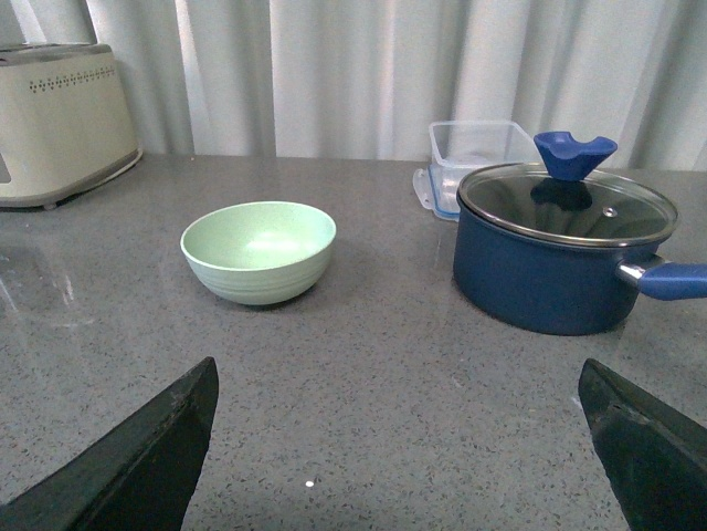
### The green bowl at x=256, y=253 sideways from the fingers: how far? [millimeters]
107mm to the left

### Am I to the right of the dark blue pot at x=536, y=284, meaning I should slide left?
no

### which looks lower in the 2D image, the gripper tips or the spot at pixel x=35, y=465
the spot at pixel x=35, y=465

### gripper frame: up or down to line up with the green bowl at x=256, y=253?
down

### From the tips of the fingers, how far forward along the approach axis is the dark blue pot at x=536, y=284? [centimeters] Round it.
around 21cm

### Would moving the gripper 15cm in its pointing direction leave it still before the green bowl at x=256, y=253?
yes

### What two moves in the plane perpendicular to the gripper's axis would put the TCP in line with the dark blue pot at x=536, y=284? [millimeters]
131mm to the right and 108mm down

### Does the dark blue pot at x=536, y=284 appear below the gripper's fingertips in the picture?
no

